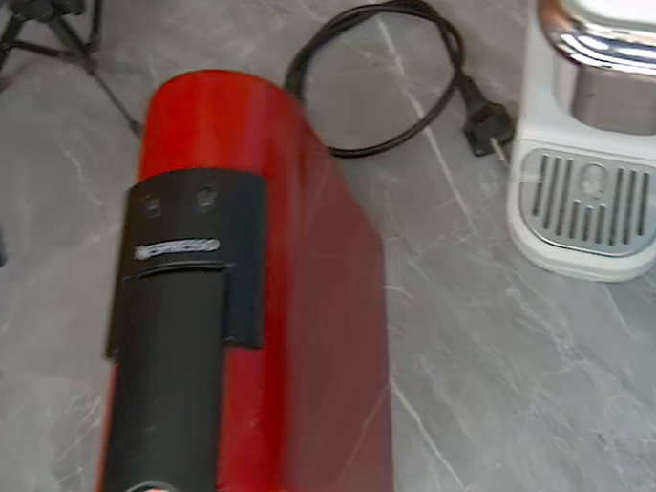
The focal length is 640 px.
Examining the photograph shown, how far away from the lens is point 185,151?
1.009 ft

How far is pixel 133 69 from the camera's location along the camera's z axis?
23.91 inches

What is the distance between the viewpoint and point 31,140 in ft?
1.963

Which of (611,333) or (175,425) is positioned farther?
(611,333)

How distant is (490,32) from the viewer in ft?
1.758

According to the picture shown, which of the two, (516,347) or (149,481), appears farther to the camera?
(516,347)

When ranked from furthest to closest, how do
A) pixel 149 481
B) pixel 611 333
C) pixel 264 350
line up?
pixel 611 333 → pixel 264 350 → pixel 149 481

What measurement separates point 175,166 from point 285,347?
9.1cm

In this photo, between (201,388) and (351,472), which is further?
(351,472)

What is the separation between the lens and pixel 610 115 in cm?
28.6

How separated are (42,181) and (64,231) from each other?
0.172 feet

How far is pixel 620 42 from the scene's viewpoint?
0.240 meters

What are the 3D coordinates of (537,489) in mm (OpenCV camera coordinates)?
(133, 143, 389)

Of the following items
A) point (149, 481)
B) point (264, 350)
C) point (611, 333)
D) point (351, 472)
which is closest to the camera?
point (149, 481)

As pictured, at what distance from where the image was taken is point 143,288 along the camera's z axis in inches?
10.96

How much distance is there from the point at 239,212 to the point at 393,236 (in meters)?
0.220

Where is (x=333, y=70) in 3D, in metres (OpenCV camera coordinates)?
(0.010, -0.141, 0.558)

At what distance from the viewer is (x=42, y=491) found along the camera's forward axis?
473 millimetres

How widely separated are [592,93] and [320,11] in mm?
357

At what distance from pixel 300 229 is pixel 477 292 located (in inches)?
7.24

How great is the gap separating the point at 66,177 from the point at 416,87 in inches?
11.62

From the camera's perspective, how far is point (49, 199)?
569 millimetres

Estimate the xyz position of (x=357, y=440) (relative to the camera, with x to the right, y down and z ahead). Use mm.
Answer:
(19, 98, 351)
